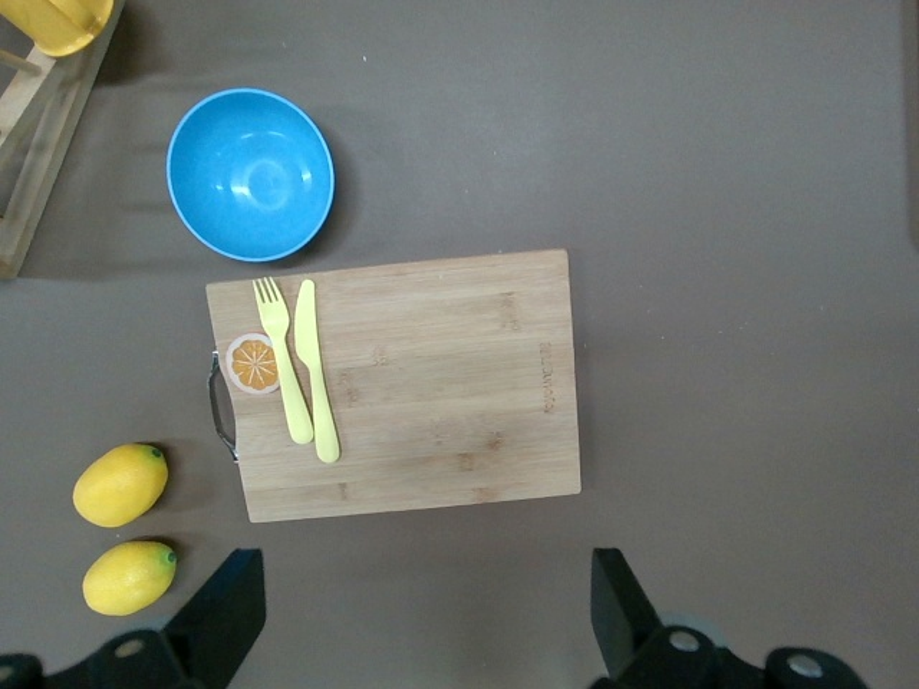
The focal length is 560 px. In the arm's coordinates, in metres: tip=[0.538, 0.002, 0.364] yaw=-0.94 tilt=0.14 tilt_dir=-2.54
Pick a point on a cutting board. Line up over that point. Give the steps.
Cutting board: pixel (448, 352)
Where the gripper would land: (454, 331)
Offset right in the image ≈ -0.006 m
Offset up in the image ≈ -0.019 m
Image right, in the arm's axes = (cos(yaw), sin(yaw)) = (cos(-0.94), sin(-0.94)) = (0.590, -0.808)
Image up, in the arm's axes = (-sin(yaw), cos(yaw)) = (0.808, 0.590)
Move = offset right * image right + offset up * image up = -0.006 * (0.590, -0.808) + (-0.019) * (0.808, 0.590) = (-0.019, -0.006) m
Target = tip + move = (0.538, 0.002) + (-0.019, -0.006) = (0.519, -0.004) m
Length of the move = sqrt((-0.019)^2 + (-0.006)^2) = 0.01992 m
Lined up to begin with (within 0.02 m)? 0.01992 < 0.02, so yes
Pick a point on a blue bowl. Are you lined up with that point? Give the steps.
Blue bowl: pixel (250, 175)
Where the gripper would land: (454, 331)
Offset right in the image ≈ -0.175 m
Offset up in the image ≈ 0.142 m
Image right, in the arm's axes = (cos(yaw), sin(yaw)) = (cos(-0.94), sin(-0.94)) = (0.590, -0.808)
Image up, in the arm's axes = (-sin(yaw), cos(yaw)) = (0.808, 0.590)
Move = offset right * image right + offset up * image up = -0.175 * (0.590, -0.808) + 0.142 * (0.808, 0.590) = (0.011, 0.225) m
Target = tip + move = (0.538, 0.002) + (0.011, 0.225) = (0.549, 0.227) m
Length of the move = sqrt(0.011^2 + 0.225^2) = 0.225 m
Lined up (within 0.02 m)? 0.225 >= 0.02, so no
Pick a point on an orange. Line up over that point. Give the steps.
Orange: pixel (250, 355)
Where the gripper would land: (454, 331)
Offset right in the image ≈ -0.188 m
Offset up in the image ≈ -0.017 m
Image right, in the arm's axes = (cos(yaw), sin(yaw)) = (cos(-0.94), sin(-0.94)) = (0.590, -0.808)
Image up, in the arm's axes = (-sin(yaw), cos(yaw)) = (0.808, 0.590)
Move = offset right * image right + offset up * image up = -0.188 * (0.590, -0.808) + (-0.017) * (0.808, 0.590) = (-0.125, 0.142) m
Target = tip + move = (0.538, 0.002) + (-0.125, 0.142) = (0.413, 0.144) m
Length of the move = sqrt((-0.125)^2 + 0.142^2) = 0.189 m
Lined up to begin with (within 0.02 m)? 0.189 >= 0.02, so no
